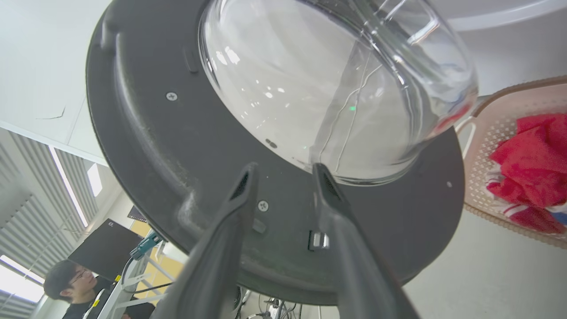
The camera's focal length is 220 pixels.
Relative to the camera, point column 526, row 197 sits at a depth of 361 millimeters.
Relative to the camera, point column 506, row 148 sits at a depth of 363 millimeters.
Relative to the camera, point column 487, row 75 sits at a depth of 449 millimeters.
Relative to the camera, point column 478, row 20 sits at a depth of 340 millimeters.
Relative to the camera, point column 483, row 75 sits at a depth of 459 millimeters.
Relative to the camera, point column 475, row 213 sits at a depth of 453 millimeters.
